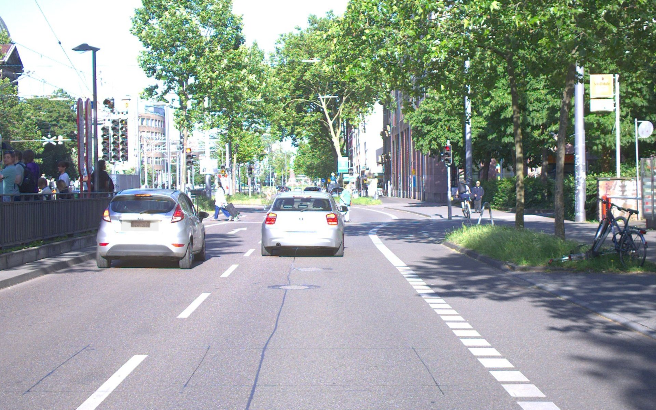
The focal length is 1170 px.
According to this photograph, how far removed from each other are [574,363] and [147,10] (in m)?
48.2

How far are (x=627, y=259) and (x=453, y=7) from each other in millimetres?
11173

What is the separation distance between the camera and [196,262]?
20.6 m

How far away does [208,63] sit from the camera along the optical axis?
179ft

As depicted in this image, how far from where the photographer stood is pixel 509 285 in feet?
61.3

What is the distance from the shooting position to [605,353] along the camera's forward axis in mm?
11170

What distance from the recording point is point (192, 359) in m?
10.6

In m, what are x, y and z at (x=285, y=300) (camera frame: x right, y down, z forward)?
(-0.55, 1.35, 15.97)

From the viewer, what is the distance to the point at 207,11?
55.4m

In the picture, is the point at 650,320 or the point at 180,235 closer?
the point at 650,320

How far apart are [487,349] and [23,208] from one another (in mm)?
11169

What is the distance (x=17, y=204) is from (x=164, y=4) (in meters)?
36.0

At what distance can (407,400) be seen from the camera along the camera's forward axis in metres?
8.53

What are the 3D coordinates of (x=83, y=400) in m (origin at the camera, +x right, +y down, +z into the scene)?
(-1.77, 1.45, 8.55)

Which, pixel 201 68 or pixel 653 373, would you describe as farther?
pixel 201 68

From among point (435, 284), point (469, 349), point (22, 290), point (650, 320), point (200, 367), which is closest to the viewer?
point (200, 367)

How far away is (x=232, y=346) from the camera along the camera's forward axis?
11.4m

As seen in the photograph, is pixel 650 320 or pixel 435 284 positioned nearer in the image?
pixel 650 320

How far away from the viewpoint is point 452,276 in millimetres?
20216

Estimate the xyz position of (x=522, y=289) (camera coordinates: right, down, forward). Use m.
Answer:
(3.03, 1.36, 18.02)

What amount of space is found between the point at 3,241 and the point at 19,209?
46.3 inches

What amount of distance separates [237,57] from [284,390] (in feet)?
156

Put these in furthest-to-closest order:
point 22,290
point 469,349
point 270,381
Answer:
point 22,290, point 469,349, point 270,381
